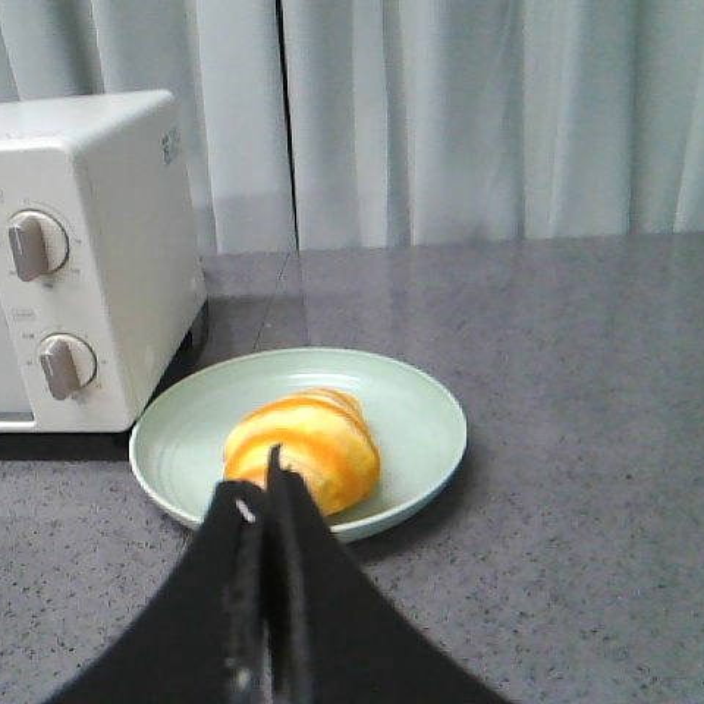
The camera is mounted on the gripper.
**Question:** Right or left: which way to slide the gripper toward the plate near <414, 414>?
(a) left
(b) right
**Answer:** b

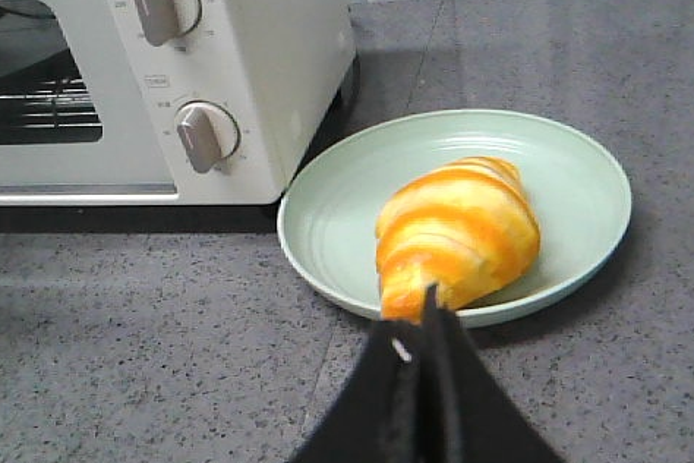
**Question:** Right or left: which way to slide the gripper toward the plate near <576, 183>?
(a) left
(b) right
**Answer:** b

